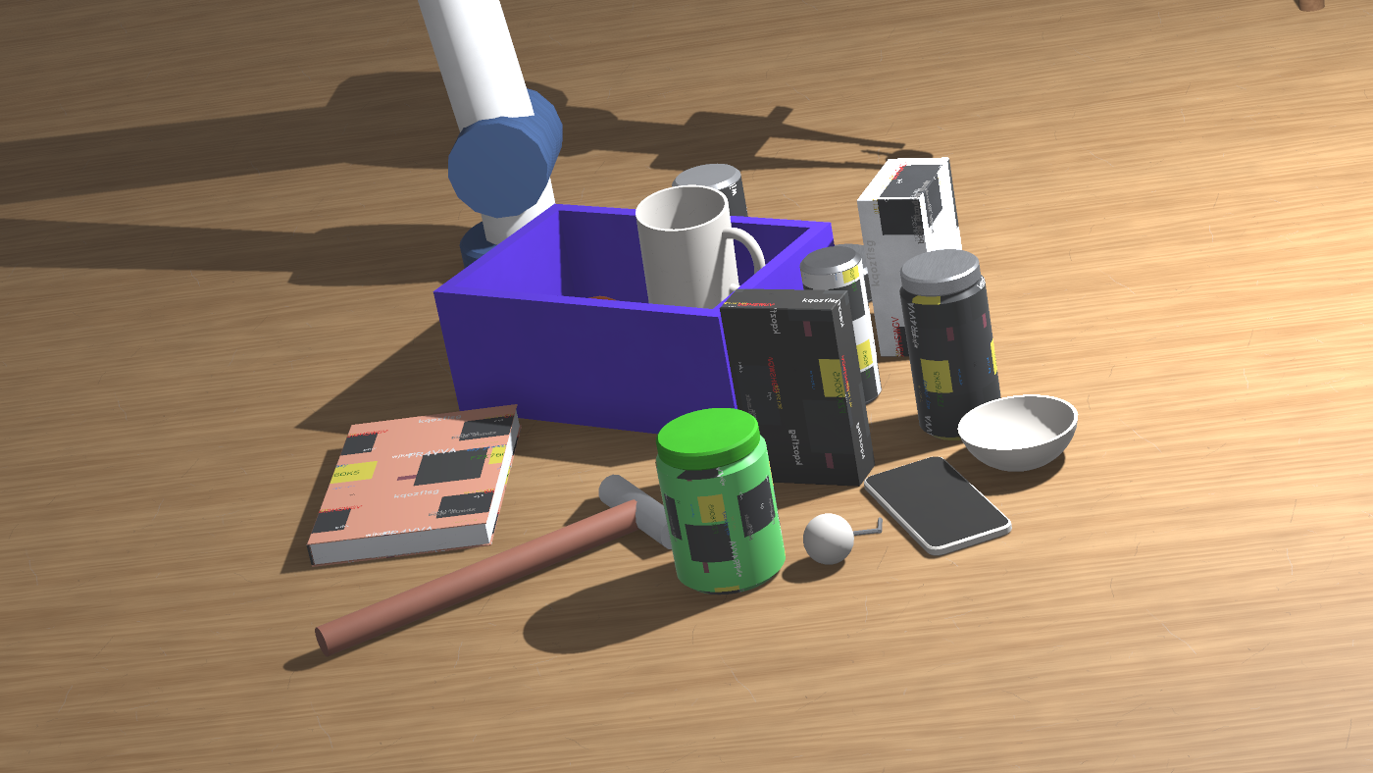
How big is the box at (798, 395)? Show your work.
Physical size: about 16.7 cm
Endpoints: (782, 289), (812, 484)
Size in the image = sqrt((812 - 782)^2 + (484 - 289)^2) = 197 px
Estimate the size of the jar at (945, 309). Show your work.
Physical size: about 14.1 cm
Endpoints: (937, 250), (961, 418)
Size in the image = sqrt((961 - 937)^2 + (418 - 250)^2) = 170 px
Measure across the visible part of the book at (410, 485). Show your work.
Physical size: about 15.8 cm
Endpoints: (324, 496), (508, 474)
Size in the image = sqrt((508 - 324)^2 + (496 - 474)^2) = 185 px
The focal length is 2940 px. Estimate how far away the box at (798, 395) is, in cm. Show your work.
Distance = focal length * physical size / size in the image = 2940 * 16.7 / 197 = 249.2 cm
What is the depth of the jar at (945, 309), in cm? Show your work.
Distance = focal length * physical size / size in the image = 2940 * 14.1 / 170 = 243.8 cm
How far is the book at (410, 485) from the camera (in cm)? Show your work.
Distance = focal length * physical size / size in the image = 2940 * 15.8 / 185 = 251.1 cm
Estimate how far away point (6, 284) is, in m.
3.18
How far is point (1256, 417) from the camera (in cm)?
240.7
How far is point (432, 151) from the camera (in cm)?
333.6
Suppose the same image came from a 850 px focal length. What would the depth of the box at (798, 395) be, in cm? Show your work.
Distance = focal length * physical size / size in the image = 850 * 16.7 / 197 = 72.1 cm
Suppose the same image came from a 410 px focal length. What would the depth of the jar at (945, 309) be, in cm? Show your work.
Distance = focal length * physical size / size in the image = 410 * 14.1 / 170 = 34.0 cm
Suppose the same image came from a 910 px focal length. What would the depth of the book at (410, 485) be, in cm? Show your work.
Distance = focal length * physical size / size in the image = 910 * 15.8 / 185 = 77.7 cm
